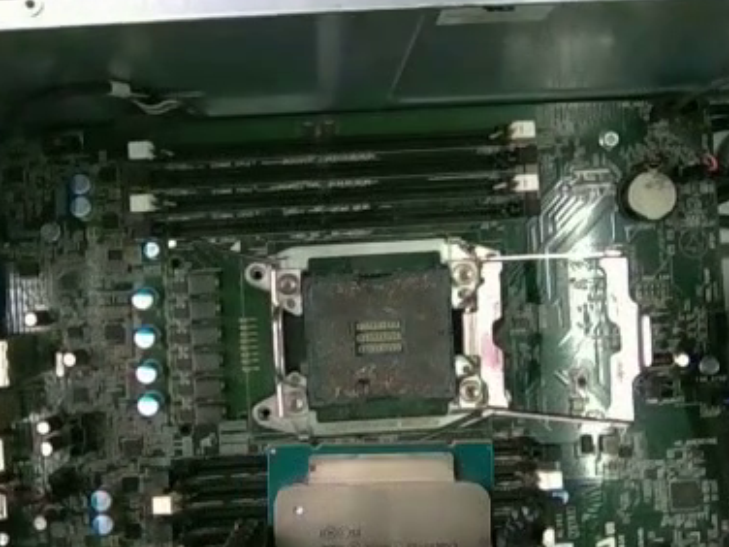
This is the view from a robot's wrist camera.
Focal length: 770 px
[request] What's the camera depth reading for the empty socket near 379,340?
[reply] around 308 mm
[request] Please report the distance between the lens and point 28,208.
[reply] around 303 mm
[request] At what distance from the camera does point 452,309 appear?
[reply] around 310 mm
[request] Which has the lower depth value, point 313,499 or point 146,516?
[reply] point 313,499
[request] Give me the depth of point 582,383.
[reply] around 316 mm
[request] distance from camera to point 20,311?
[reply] around 301 mm
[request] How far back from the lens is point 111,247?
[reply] around 304 mm
